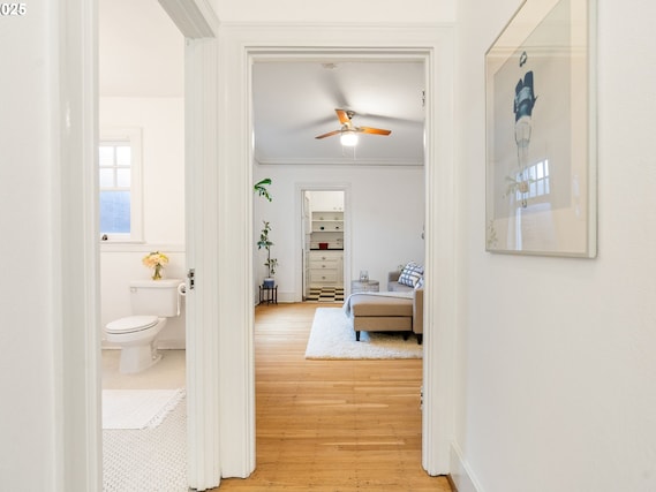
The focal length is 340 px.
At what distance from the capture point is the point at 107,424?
7.13 ft

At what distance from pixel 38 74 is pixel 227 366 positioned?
135 centimetres

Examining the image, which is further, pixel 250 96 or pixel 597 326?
pixel 250 96

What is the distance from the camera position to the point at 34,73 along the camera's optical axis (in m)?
0.70

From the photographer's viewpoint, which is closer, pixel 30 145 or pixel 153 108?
pixel 30 145

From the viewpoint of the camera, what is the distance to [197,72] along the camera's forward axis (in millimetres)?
1617

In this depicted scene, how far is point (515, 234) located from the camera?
1094 mm

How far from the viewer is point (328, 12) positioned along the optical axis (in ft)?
5.49

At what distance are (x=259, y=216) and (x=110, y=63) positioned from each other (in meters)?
3.64

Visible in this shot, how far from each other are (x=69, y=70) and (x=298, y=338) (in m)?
3.56

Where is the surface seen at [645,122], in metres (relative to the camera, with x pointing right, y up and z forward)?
(0.60, 0.23, 0.63)

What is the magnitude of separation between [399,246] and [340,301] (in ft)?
4.97

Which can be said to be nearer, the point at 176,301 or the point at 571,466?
the point at 571,466

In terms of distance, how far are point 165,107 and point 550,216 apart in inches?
138

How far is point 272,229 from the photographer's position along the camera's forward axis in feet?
20.7

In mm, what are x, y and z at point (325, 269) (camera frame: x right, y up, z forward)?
(-39, -565, 8455)

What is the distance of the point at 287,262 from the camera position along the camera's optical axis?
6.31 m

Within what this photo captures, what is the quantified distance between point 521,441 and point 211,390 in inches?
50.4

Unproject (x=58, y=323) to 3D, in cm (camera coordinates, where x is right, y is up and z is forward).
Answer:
(-55, -16, 73)

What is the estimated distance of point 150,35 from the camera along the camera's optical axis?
238 cm

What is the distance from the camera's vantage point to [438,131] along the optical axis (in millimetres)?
1651

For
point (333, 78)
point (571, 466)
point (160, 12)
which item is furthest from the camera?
point (333, 78)

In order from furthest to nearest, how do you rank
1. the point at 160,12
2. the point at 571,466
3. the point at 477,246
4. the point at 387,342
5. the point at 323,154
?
1. the point at 323,154
2. the point at 387,342
3. the point at 160,12
4. the point at 477,246
5. the point at 571,466
